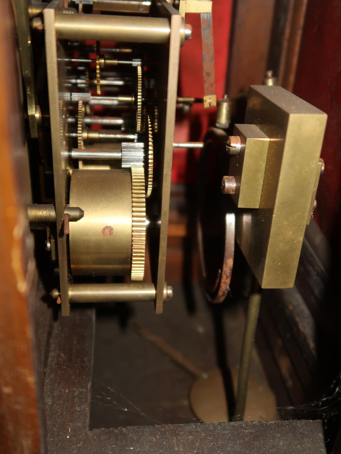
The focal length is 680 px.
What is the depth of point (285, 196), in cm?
28.0
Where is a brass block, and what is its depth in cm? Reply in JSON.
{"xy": [281, 183], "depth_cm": 27.7}
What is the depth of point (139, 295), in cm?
30.9
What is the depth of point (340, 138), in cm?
39.0
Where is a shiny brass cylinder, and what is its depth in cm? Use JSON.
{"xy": [115, 28], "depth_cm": 27.3}
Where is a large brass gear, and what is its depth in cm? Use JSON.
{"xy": [138, 223], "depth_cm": 30.7}
